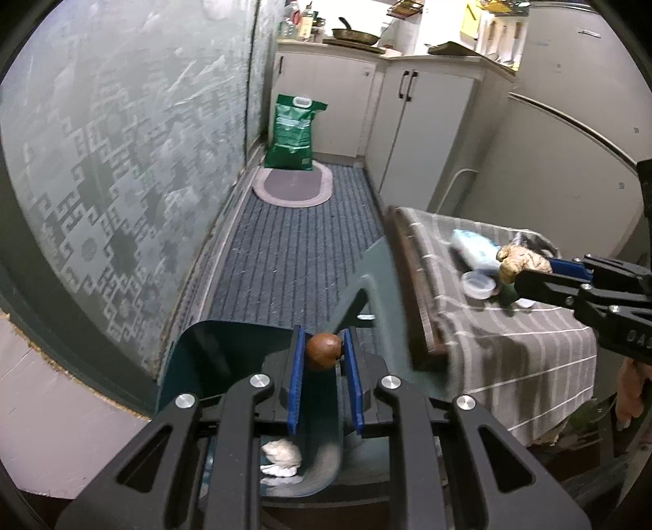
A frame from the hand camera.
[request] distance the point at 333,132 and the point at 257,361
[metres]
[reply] 1.301
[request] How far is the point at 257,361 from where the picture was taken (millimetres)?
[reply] 385
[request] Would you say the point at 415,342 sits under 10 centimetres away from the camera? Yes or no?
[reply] No
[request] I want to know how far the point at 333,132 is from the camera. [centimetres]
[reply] 127.4
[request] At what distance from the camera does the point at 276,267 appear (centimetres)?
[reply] 78.5
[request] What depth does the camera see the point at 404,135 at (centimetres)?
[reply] 81.8
